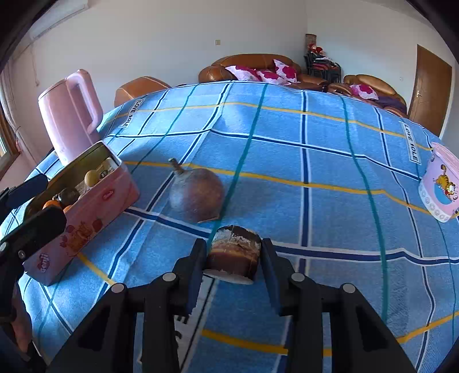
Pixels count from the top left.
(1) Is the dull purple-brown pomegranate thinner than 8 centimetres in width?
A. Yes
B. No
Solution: A
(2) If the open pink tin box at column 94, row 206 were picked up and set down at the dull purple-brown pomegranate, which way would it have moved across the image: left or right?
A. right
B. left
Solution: A
